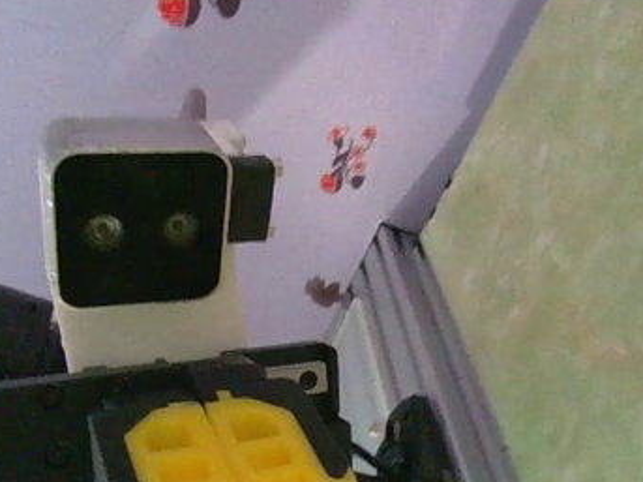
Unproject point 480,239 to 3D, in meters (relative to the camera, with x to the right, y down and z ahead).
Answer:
(0.106, -0.001, 0.492)

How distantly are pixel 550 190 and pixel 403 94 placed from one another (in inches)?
8.79

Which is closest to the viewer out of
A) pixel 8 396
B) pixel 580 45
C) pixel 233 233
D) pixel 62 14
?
pixel 8 396

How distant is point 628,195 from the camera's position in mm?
358

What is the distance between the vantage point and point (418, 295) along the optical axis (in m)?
0.577

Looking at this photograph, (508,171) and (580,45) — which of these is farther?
(508,171)

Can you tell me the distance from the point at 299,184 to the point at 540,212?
0.270m

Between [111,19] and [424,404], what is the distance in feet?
1.216

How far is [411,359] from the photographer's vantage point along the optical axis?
541mm

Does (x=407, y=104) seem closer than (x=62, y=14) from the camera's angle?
No

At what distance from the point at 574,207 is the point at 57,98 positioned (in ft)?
1.357

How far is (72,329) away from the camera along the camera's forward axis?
0.182 metres

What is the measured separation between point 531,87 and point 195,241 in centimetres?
36.4

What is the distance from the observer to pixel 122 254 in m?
0.176

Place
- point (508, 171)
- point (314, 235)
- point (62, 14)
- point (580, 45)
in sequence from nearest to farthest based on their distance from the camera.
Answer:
point (580, 45) < point (508, 171) < point (62, 14) < point (314, 235)

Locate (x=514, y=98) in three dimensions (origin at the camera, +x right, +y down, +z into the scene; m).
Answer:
(0.131, -0.095, 0.507)

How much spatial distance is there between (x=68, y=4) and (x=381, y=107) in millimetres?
256

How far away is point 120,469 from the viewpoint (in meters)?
0.148

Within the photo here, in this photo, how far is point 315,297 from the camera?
71.5cm

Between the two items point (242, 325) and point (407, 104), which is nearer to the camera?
point (242, 325)

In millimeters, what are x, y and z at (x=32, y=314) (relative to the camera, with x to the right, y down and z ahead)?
(-101, 26, 254)

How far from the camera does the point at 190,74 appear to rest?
0.598 m

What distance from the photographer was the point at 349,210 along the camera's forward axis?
670 millimetres
